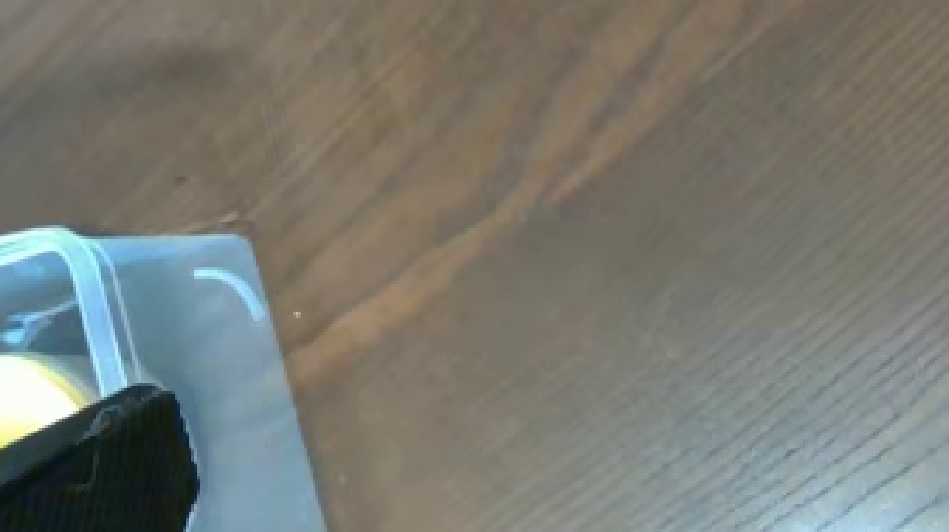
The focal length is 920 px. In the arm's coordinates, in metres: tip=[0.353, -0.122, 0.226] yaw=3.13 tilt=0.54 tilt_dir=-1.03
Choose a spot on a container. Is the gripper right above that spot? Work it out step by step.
Container: at (136, 311)
Spot straight below the gripper: (819, 256)
Offset right in the picture ~ -0.219 m
Offset up in the picture ~ -0.020 m
Picture right, in the arm's axes = (cos(yaw), sin(yaw)) = (cos(3.13), sin(3.13)) = (-1.000, 0.012)
Picture up, in the arm's axes = (-sin(yaw), cos(yaw)) = (-0.012, -1.000)
Move = offset right * picture right + offset up * picture up = -0.219 * (-1.000, 0.012) + (-0.020) * (-0.012, -1.000) = (0.219, 0.017) m
Goal = tip + move = (0.353, -0.122) + (0.219, 0.017) = (0.572, -0.105) m
Distance to move = sqrt(0.219**2 + 0.017**2) = 0.220 m
Lined up (within 0.02 m)? 0.220 >= 0.02, so no
